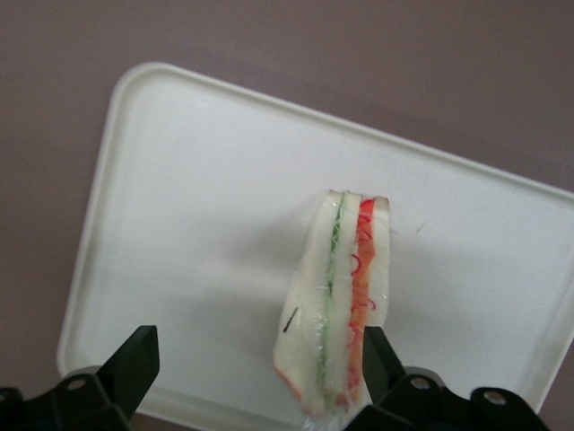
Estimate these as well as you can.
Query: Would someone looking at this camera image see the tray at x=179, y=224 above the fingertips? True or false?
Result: true
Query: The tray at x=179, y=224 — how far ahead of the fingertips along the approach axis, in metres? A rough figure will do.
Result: 0.11 m
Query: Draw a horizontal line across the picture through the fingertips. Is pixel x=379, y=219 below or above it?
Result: above
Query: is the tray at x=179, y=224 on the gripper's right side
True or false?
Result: false
